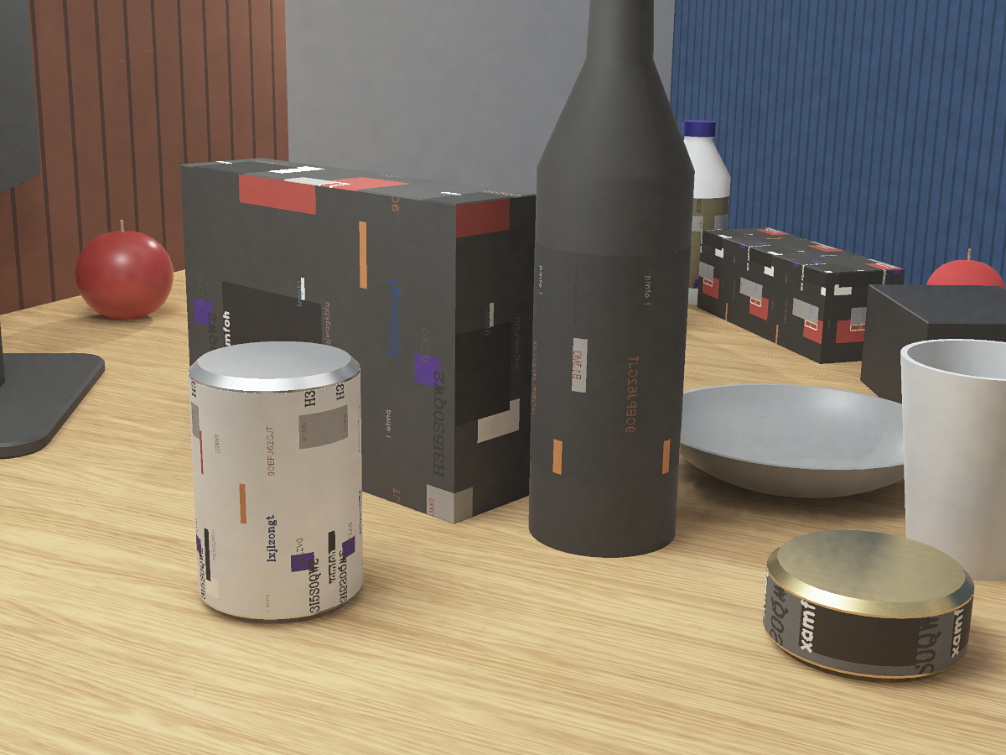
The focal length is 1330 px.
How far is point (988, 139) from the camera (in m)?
3.553
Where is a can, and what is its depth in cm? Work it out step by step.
Position in the image: (868, 606)
Endpoints: (765, 594), (969, 618)
Size in pixels = √((969 − 765)² + (618 − 594)²) = 205 px
True size ≈ 8.2 cm
Distance = focal length × true size ÷ size in pixels = 1330 × 8.2 ÷ 205 = 53.2 cm
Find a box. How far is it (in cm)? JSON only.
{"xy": [386, 304], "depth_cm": 69.8}
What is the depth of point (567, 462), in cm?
64.9
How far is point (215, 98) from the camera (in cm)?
137.2
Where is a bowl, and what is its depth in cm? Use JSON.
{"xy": [793, 439], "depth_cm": 82.5}
